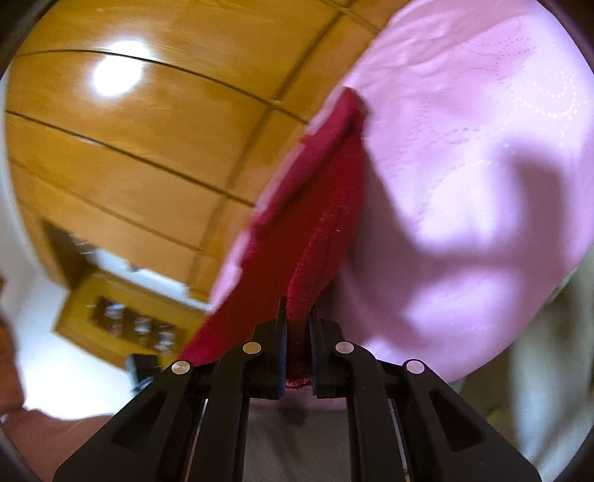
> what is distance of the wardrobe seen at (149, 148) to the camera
Around 0.669 metres
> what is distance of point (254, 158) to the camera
Around 0.752 metres
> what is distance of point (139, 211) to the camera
Around 0.871 metres
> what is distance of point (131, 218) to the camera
Around 0.894 metres
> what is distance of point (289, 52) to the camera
Around 0.481 metres
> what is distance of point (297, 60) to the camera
Around 0.503 metres
